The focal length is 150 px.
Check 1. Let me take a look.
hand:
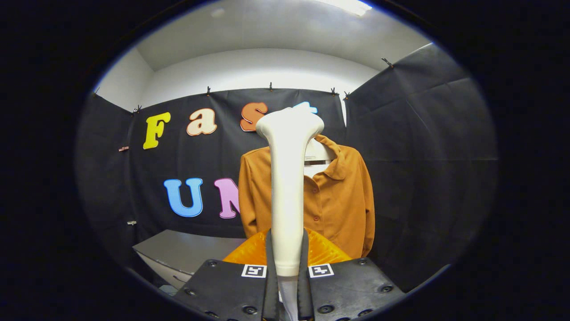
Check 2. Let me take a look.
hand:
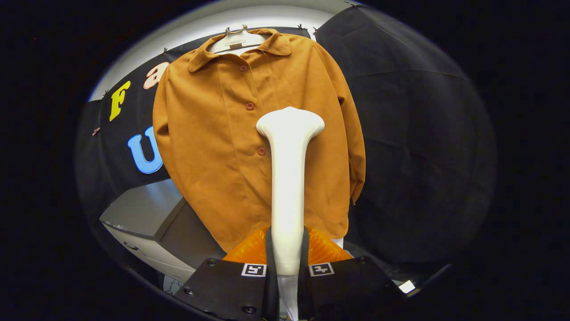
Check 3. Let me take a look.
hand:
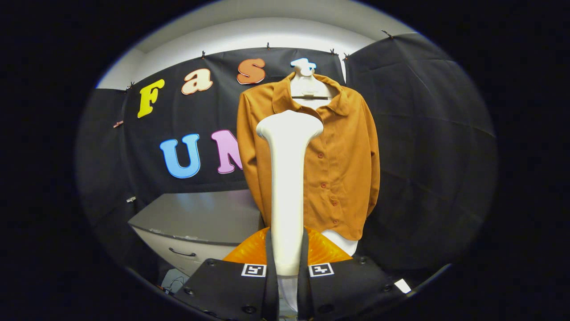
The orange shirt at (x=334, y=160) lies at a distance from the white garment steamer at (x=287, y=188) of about 313 mm.
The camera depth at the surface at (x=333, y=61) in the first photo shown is 1267 mm.
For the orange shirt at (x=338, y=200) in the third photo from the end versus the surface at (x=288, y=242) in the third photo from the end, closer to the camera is the surface at (x=288, y=242) in the third photo from the end.
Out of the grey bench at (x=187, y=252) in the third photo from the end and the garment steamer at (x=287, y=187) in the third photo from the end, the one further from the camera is the grey bench.
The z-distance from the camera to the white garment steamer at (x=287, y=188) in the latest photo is 124 mm.
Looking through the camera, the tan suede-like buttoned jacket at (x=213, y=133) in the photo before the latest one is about 247 mm away.
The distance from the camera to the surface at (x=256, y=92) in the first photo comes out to 976 mm.
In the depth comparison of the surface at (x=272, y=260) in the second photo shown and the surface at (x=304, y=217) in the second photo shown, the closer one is the surface at (x=272, y=260) in the second photo shown.
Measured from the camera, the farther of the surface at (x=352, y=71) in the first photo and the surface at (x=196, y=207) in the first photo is the surface at (x=352, y=71) in the first photo.
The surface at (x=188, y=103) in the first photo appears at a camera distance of 826 mm.
